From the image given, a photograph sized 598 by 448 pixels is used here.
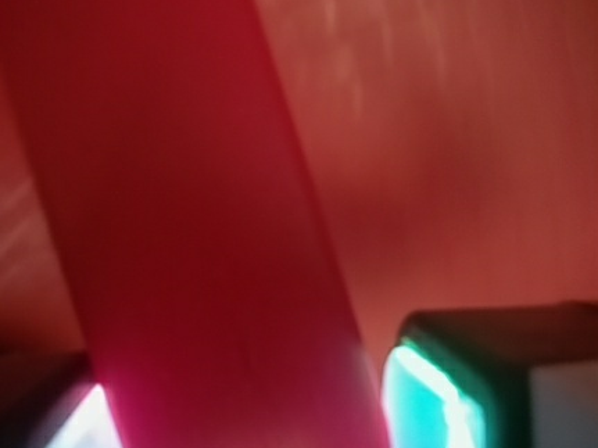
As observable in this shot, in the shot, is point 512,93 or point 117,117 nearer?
point 117,117

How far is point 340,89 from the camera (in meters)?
0.087

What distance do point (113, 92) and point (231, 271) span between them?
3.3 centimetres

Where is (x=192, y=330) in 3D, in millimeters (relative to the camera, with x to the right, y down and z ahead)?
(-17, 17, 71)

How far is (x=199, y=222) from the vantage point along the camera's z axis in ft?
0.230

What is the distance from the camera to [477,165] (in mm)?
96

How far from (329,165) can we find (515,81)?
3.9cm

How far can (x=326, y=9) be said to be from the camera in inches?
3.18

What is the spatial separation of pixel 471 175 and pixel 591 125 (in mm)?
27

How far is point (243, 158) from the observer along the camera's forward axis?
7.0 centimetres

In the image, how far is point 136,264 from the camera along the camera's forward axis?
69 millimetres

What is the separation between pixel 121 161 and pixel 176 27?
2.2 cm

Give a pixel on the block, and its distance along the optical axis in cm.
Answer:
[181,199], 6.9 cm

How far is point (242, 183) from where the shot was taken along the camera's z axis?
0.231 ft

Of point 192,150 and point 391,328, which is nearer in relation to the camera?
point 192,150

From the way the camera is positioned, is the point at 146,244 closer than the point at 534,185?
Yes

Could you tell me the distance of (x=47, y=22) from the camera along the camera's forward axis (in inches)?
2.66

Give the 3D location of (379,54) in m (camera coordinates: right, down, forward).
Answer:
(0.015, -0.031, 0.085)
